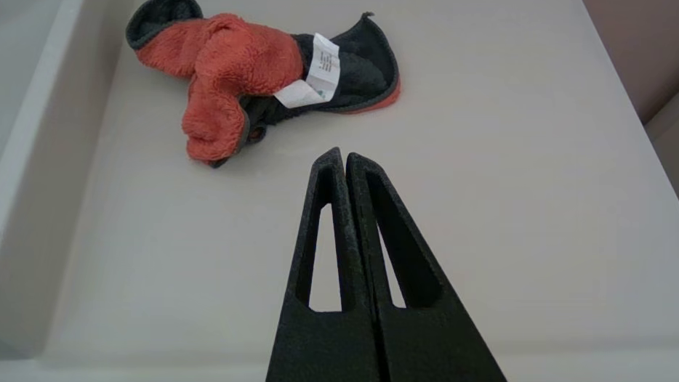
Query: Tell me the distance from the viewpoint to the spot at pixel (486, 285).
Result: Estimated at 27.2 cm.
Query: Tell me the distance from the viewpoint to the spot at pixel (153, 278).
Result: Estimated at 26.6 cm.
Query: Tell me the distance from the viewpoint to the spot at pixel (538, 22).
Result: Estimated at 37.0 cm.
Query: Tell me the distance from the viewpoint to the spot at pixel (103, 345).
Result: Estimated at 24.7 cm.
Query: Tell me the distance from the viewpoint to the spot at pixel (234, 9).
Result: Estimated at 36.5 cm.
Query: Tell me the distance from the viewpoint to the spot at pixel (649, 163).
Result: Estimated at 31.4 cm.
